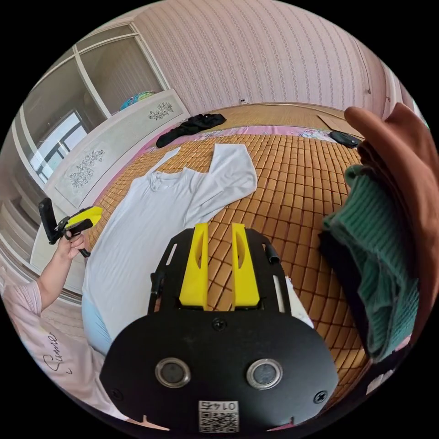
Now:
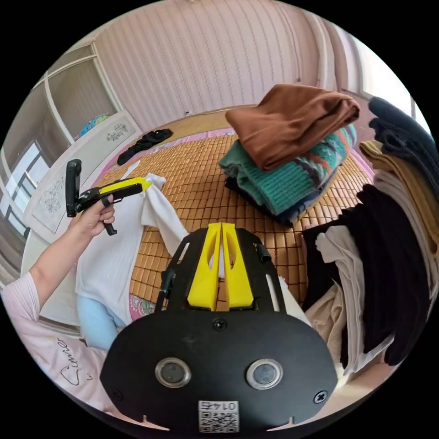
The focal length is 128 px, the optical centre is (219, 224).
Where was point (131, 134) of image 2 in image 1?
[178, 115]
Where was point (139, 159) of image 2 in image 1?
[180, 146]
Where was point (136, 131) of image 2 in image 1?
[183, 113]
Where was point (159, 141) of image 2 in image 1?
[208, 128]
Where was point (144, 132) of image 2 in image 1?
[192, 114]
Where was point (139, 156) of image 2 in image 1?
[181, 141]
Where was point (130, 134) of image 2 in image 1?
[176, 115]
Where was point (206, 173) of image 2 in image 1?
[277, 195]
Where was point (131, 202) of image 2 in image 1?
[154, 208]
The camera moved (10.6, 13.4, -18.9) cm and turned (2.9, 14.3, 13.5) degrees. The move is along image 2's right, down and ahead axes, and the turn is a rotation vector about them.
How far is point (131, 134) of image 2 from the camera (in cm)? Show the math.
Same point in image 1: (178, 115)
Lens distortion: too large to triangulate
Depth by eye ≈ 135.1 cm
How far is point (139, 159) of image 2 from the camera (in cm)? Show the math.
Same point in image 1: (180, 146)
Lens distortion: too large to triangulate
Depth by eye ≈ 84.9 cm
